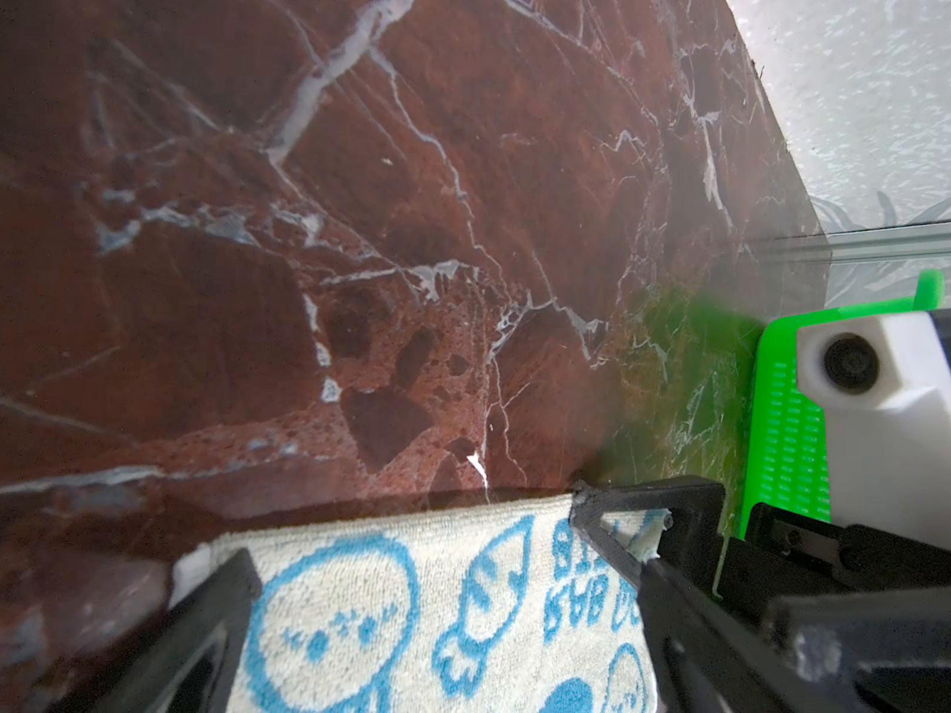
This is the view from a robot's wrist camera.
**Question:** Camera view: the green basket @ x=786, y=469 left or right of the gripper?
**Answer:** right

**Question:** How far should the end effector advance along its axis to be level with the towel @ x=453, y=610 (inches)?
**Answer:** 1.0 inches

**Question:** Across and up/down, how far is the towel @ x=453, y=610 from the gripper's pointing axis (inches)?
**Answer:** 0.2 inches to the right, 1.9 inches down

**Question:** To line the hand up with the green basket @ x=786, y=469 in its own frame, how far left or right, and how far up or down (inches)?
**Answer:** 10.9 inches to the right, 5.1 inches down

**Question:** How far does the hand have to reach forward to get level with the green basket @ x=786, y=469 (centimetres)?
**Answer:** 18.0 centimetres

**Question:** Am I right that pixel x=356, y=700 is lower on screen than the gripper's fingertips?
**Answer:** yes

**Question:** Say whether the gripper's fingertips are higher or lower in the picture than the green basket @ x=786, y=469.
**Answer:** lower

